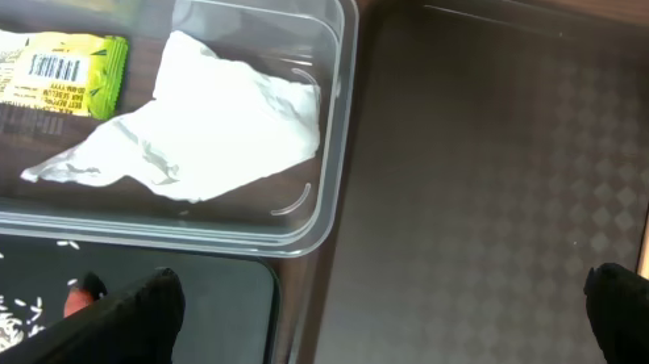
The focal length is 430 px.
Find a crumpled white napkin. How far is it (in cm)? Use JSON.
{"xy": [212, 124], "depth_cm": 26.7}
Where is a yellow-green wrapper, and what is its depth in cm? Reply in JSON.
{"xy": [61, 78], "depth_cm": 25.5}
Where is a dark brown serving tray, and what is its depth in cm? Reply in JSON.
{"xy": [515, 164], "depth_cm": 30.2}
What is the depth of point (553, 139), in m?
0.308
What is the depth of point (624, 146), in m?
0.314
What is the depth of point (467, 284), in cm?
28.2
